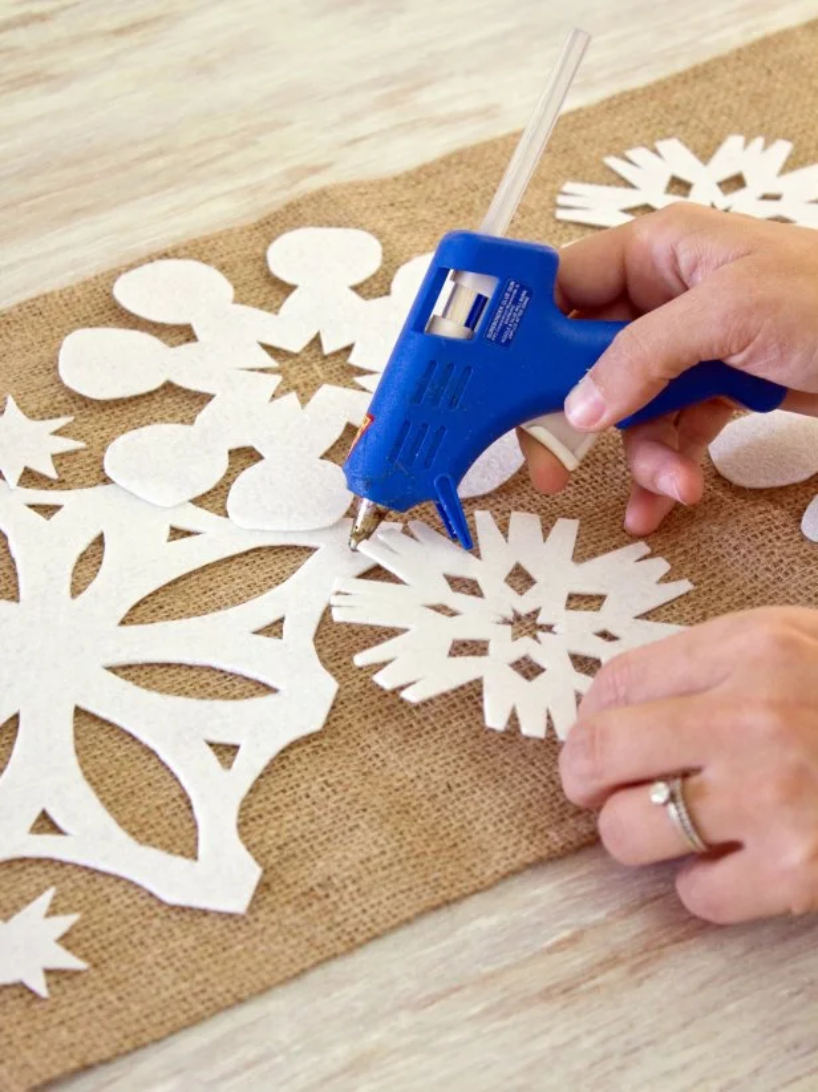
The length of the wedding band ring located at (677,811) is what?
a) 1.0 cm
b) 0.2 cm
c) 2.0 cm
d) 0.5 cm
c)
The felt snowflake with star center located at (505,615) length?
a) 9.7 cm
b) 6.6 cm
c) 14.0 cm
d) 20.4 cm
a)
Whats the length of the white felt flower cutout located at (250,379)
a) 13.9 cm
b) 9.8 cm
a)
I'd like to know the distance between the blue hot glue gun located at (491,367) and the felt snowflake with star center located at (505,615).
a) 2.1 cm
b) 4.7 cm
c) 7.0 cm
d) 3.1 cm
c)
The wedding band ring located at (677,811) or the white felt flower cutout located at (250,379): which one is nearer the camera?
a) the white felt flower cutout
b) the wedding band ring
b)
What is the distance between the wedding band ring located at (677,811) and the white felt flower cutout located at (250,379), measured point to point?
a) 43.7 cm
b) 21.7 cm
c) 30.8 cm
b)
